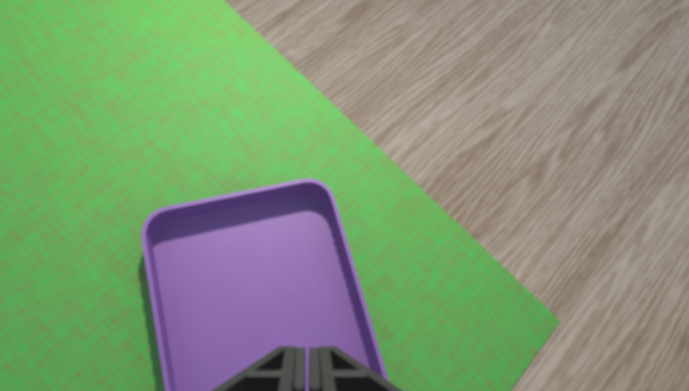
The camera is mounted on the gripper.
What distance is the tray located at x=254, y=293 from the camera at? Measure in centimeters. It's 37.5 cm away.
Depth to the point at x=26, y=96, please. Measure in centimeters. I'd say 39.6 cm.
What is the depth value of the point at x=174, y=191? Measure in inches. Its depth is about 15.5 in.
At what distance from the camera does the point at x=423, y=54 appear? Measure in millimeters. It's roughly 1655 mm from the lens.
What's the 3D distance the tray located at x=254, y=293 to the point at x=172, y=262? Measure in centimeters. ~7.5 cm
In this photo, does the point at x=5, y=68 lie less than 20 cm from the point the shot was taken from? No
